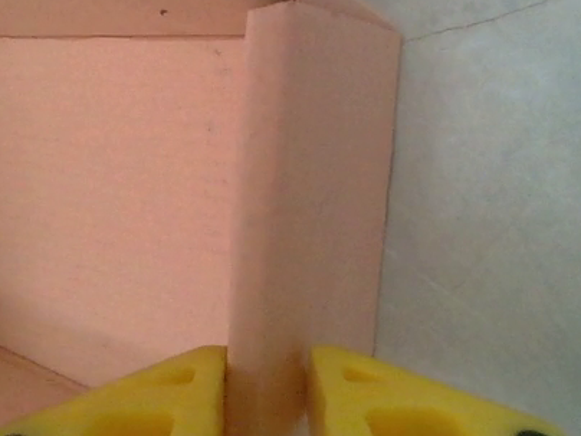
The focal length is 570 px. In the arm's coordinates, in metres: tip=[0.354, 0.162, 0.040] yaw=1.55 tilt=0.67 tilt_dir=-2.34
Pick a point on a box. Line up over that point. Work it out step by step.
Box: at (102, 115)
Going straight down, the gripper lands at: (269, 374)
Error right in the picture ≈ -0.066 m
Error up in the picture ≈ 0.047 m
Picture right, in the arm's axes = (cos(yaw), sin(yaw)) = (cos(1.55), sin(1.55)) = (0.021, 1.000)
Picture up, in the arm's axes = (-sin(yaw), cos(yaw)) = (-1.000, 0.021)
Move = error right × picture right + error up × picture up = -0.066 × (0.021, 1.000) + 0.047 × (-1.000, 0.021) = (-0.048, -0.065) m
New position = tip + move = (0.354, 0.162) + (-0.048, -0.065) = (0.306, 0.097) m
Length of the move = √((-0.048)² + (-0.065)²) = 0.081 m
Lined up before moving (within 0.02 m)? 0.081 ≥ 0.02, so no
